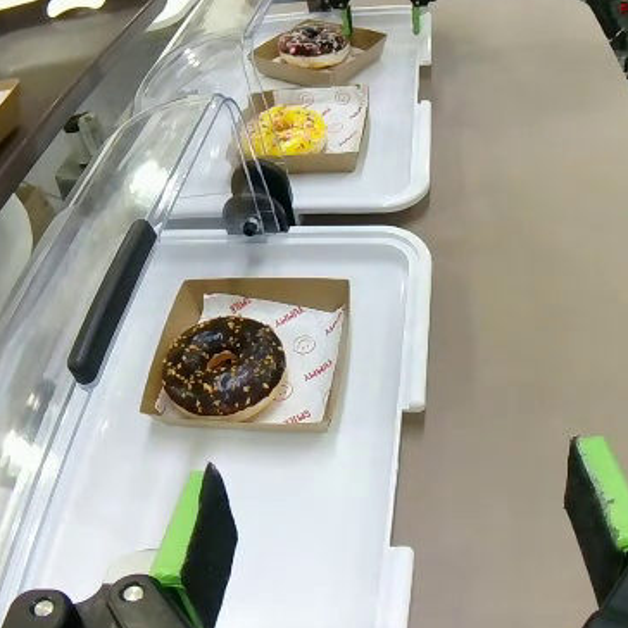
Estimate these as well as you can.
[INFO] Distance (the white tray at 316,604, the yellow donut at 290,130): 470 mm
[INFO] the chocolate donut at 225,366 width, estimated: 91 mm
